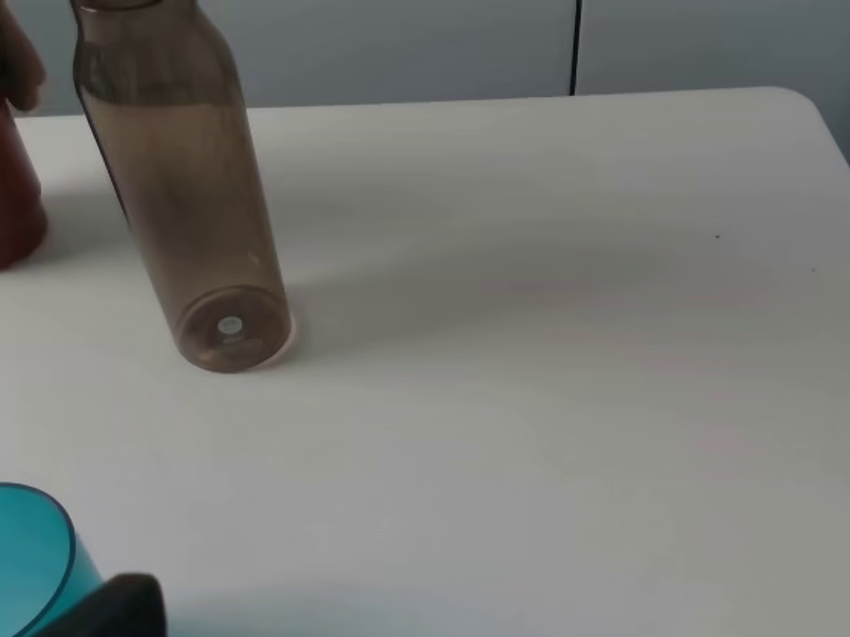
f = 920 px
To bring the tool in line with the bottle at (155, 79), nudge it left.
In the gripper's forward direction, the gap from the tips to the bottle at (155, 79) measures 26 centimetres.
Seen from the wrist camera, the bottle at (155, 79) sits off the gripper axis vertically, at 4 centimetres up.
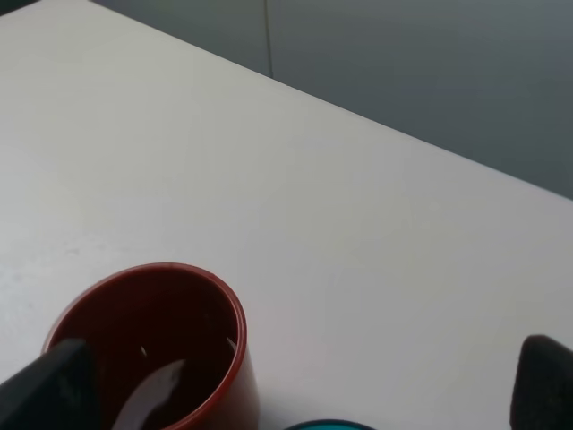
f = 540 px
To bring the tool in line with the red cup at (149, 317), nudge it left.
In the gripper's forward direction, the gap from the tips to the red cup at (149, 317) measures 15 centimetres.
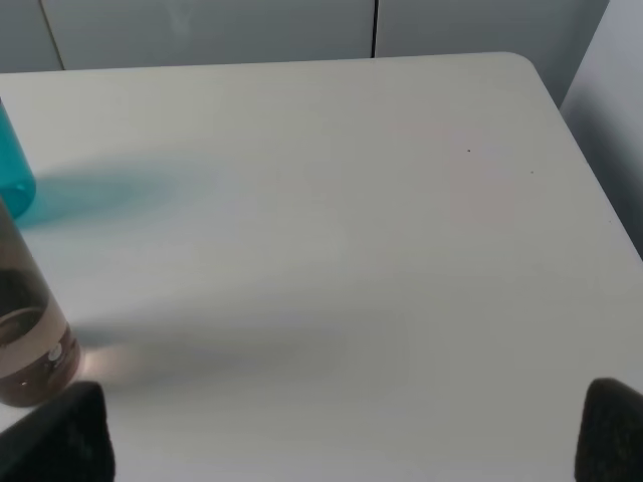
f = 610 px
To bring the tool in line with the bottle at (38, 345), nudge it left.
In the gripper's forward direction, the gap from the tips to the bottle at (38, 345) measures 21 centimetres.
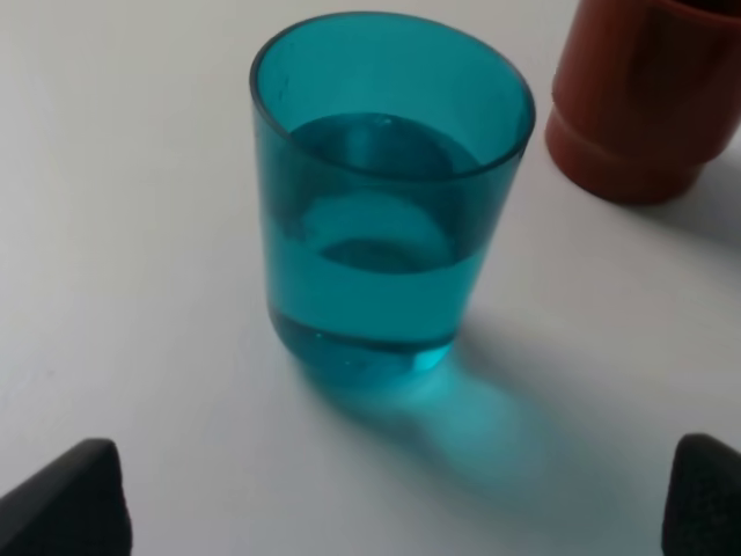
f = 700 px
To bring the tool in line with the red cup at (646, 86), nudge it right.
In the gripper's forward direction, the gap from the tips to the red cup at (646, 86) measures 17 centimetres.
